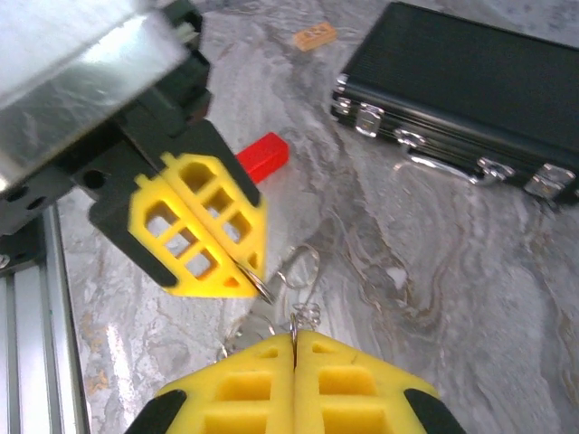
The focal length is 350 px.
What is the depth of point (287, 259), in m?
0.351
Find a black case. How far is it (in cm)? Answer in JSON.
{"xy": [475, 99], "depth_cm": 37.5}
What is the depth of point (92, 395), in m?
0.287
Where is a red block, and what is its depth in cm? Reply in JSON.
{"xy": [266, 155], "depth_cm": 38.1}
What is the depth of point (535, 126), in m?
0.353
